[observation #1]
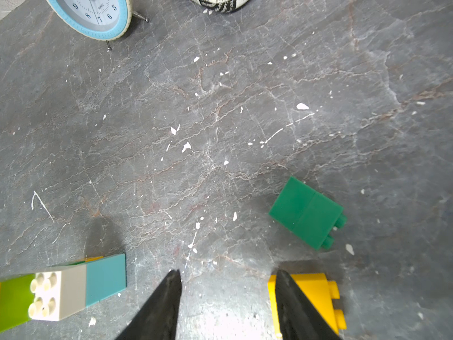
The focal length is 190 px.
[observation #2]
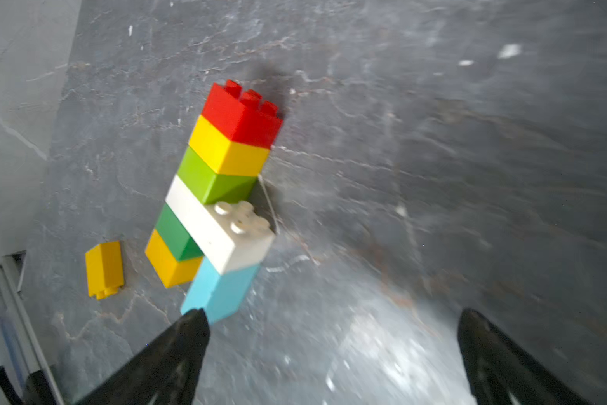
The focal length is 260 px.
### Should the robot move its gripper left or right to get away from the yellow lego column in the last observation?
right

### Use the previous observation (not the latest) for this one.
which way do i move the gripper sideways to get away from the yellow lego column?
left

